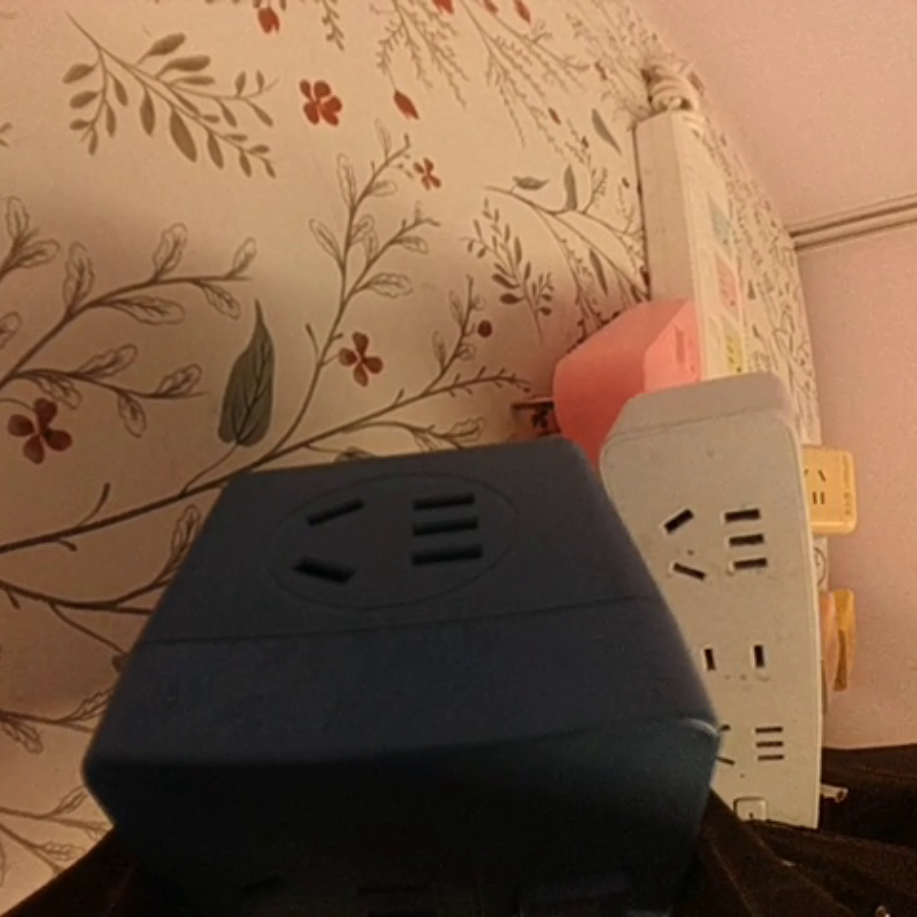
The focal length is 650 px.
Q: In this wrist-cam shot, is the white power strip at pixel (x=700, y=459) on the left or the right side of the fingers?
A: right
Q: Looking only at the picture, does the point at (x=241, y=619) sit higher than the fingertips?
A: yes
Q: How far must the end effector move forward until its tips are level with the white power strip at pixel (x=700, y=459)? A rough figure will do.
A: approx. 5 cm
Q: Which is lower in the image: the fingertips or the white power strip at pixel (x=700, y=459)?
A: the fingertips
